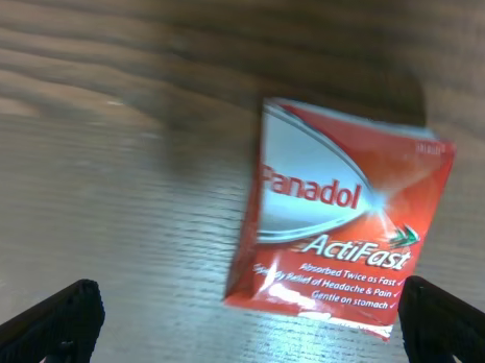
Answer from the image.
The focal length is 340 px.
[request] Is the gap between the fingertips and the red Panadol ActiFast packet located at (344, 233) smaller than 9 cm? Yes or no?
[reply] Yes
